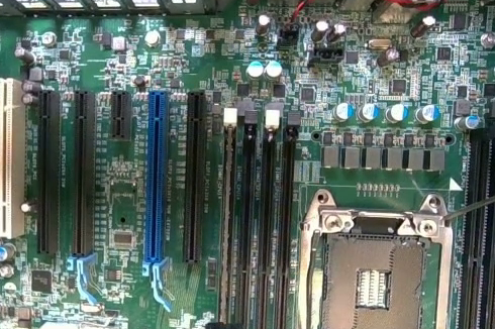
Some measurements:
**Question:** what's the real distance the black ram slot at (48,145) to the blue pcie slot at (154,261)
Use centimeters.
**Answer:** 8.5

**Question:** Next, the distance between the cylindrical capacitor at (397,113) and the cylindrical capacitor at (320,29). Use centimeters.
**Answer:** 5.7

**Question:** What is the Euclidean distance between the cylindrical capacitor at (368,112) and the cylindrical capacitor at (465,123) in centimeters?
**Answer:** 4.7

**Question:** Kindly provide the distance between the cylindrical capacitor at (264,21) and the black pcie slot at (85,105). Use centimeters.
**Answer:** 10.2

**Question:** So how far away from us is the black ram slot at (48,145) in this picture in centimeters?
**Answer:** 21.7

